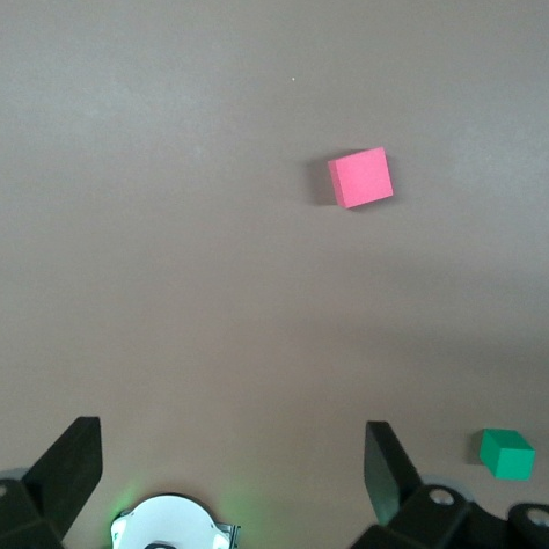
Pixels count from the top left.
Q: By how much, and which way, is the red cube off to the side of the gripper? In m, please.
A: Right 0.129 m.
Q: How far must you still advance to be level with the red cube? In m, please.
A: 0.387 m.
